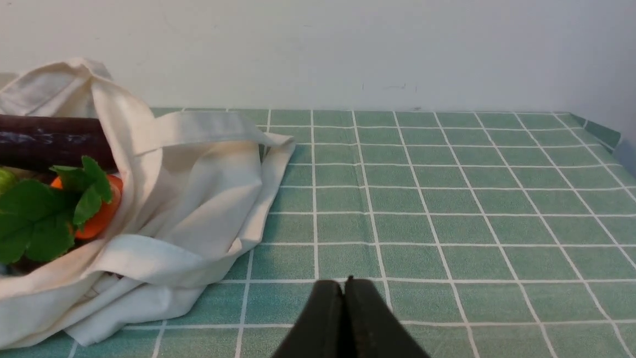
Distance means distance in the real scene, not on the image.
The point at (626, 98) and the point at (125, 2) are 65 centimeters apart.
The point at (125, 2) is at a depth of 53 centimeters.
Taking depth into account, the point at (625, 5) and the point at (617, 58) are 7 centimeters apart.
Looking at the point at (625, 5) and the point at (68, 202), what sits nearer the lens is the point at (68, 202).
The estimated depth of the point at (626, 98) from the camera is 69 centimeters.
